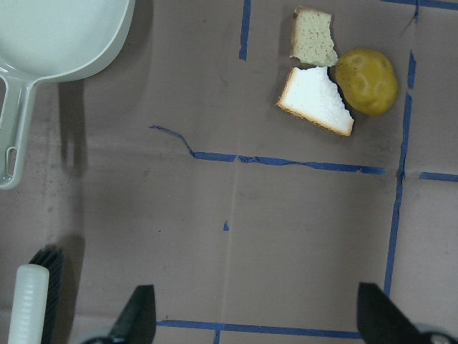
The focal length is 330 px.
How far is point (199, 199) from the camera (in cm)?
46.2
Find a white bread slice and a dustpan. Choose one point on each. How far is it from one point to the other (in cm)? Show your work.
White bread slice: at (310, 97), depth ≈ 44.4 cm
Dustpan: at (56, 41), depth ≈ 44.2 cm
Offset across the image ≈ 34.8 cm
Depth offset = 44.4 - 44.2 = 0.2 cm
Distance = sqrt(offset across the image^2 + depth offset^2) = sqrt(34.8^2 + 0.2^2) = 34.8 cm
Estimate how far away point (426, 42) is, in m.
0.461
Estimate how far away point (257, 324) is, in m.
0.474
